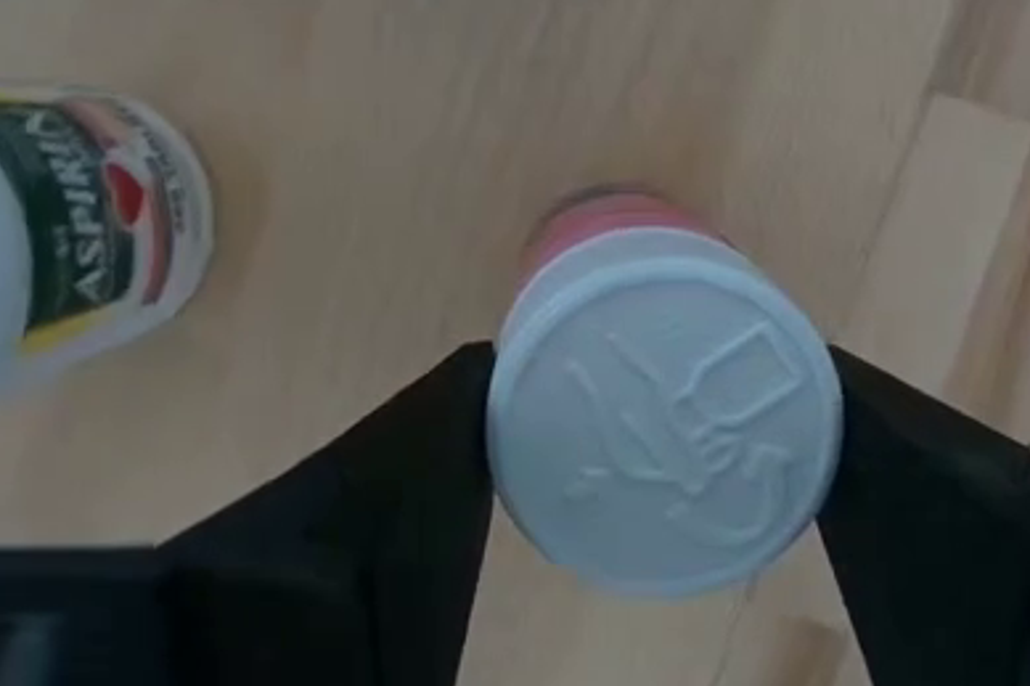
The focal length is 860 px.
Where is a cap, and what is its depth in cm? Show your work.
Location: (663, 385)
Edges: (488, 411), (840, 411)
Apparent span = 840 - 488 = 352 px
Real span ≈ 3.7 cm
Depth = focal length * real span / apparent span = 860 * 3.7 / 352 = 9.0 cm
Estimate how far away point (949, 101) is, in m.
0.305
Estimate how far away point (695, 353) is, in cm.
8.8
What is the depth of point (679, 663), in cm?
33.7
